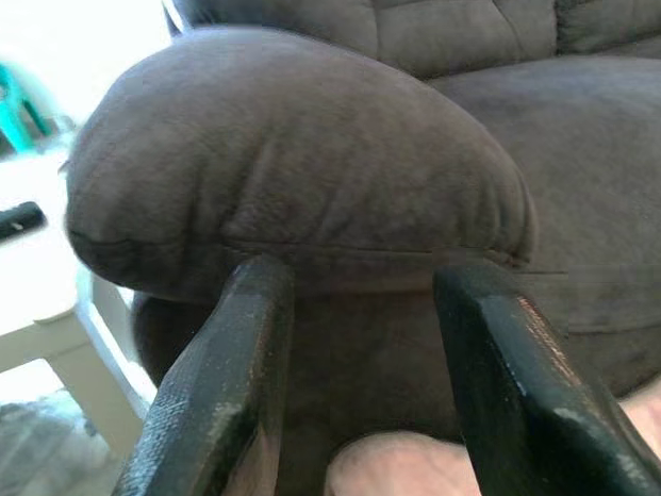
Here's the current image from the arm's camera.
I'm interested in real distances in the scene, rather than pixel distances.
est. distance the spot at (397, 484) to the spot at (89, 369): 15 inches
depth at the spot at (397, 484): 12 inches
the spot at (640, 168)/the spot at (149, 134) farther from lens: The spot at (640, 168)
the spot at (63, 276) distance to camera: 20 inches
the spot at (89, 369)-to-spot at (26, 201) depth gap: 6 inches
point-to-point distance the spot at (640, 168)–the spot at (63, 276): 24 inches
